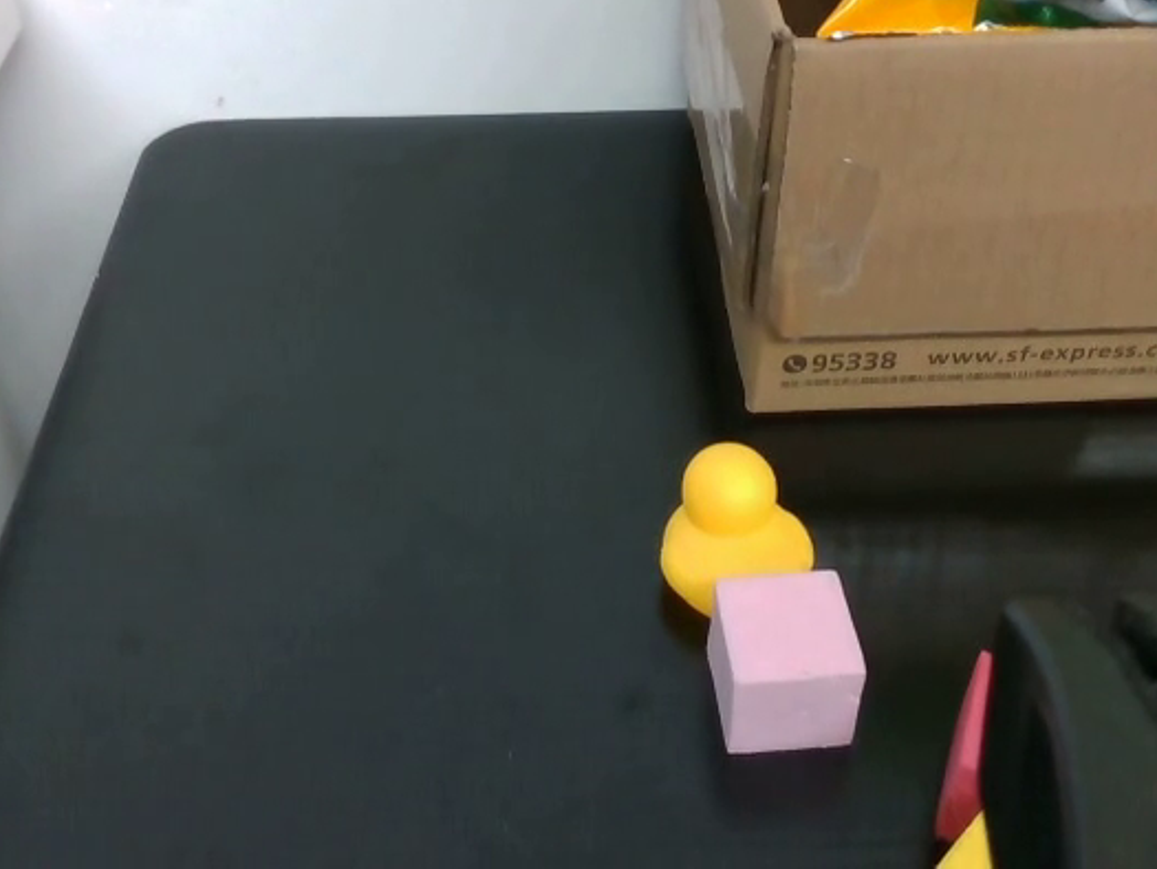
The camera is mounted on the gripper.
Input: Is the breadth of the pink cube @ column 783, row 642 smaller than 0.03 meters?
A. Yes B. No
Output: B
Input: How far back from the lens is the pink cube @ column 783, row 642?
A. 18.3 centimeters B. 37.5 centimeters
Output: B
